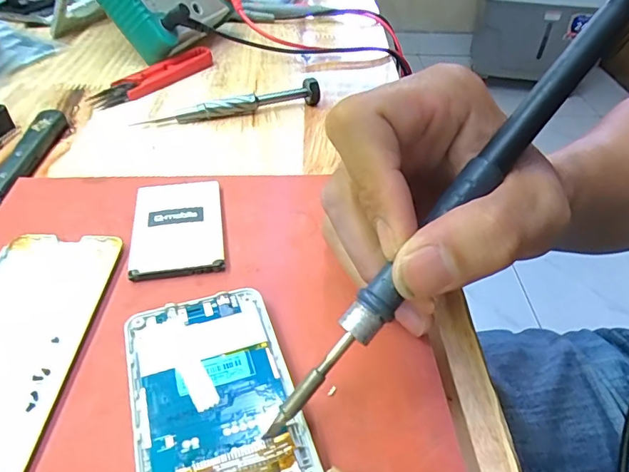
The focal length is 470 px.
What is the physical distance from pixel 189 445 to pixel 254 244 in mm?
95

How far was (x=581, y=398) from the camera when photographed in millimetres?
304

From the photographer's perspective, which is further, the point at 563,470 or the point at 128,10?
the point at 128,10

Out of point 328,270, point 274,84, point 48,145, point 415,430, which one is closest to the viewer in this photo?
point 415,430

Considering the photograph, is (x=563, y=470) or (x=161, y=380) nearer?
(x=161, y=380)

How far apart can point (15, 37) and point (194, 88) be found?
14.5 centimetres

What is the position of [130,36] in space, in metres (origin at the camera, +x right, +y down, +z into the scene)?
(-0.140, -0.153, 0.361)

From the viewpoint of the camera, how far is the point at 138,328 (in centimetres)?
17.3

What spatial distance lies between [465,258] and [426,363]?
0.176 ft

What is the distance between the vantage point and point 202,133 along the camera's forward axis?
0.32 m

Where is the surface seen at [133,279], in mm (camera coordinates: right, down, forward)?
(-75, 18, 196)

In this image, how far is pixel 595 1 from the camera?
178.1cm

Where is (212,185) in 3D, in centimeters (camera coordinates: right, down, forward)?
(-5.2, -2.6, 24.3)

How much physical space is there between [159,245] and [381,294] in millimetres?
111

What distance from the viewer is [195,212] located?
8.84 inches

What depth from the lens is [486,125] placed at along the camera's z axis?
162mm

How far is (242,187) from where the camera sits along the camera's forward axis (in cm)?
24.9

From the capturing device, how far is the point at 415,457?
14.7 cm

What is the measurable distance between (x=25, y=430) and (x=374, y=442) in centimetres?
11.1

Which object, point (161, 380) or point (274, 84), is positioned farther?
point (274, 84)

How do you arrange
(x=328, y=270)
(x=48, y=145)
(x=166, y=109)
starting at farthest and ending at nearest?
(x=166, y=109)
(x=48, y=145)
(x=328, y=270)

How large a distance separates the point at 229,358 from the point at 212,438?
0.091 feet

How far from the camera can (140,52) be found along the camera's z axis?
0.37 meters
